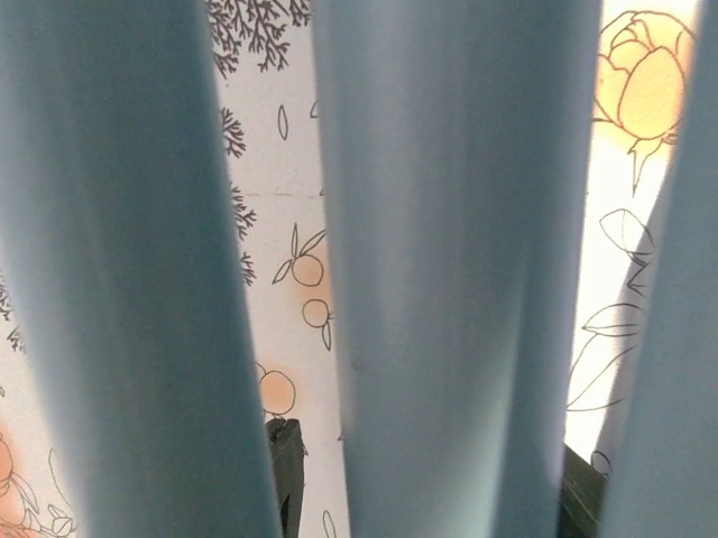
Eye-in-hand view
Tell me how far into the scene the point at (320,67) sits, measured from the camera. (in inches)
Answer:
around 3.3 in
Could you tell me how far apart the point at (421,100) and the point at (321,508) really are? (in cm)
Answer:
around 9.5 cm
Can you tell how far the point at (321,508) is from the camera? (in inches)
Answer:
around 4.5 in
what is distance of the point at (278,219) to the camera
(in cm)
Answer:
around 9.7 cm
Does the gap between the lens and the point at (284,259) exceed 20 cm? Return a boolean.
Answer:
false
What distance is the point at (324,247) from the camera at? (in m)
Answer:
around 0.096 m
